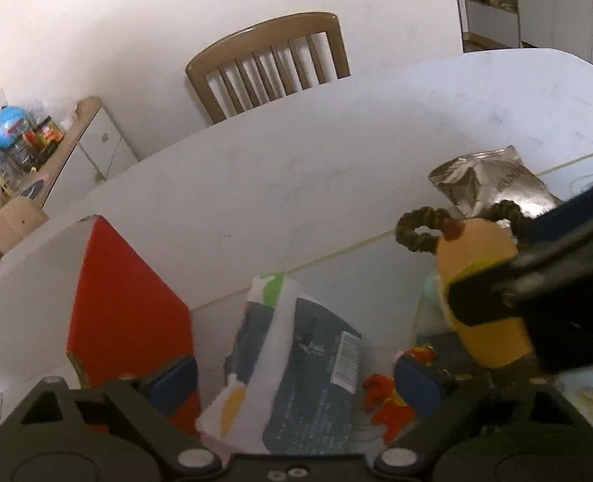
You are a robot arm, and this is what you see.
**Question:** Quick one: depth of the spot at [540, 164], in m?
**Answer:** 0.252 m

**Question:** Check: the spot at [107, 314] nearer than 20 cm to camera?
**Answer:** Yes

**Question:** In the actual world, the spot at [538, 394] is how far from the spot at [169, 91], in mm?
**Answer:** 1141 mm

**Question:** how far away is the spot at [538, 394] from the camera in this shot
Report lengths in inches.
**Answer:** 2.8 in

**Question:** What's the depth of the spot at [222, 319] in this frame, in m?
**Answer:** 0.243 m

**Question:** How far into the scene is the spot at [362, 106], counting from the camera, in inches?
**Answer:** 15.2 in

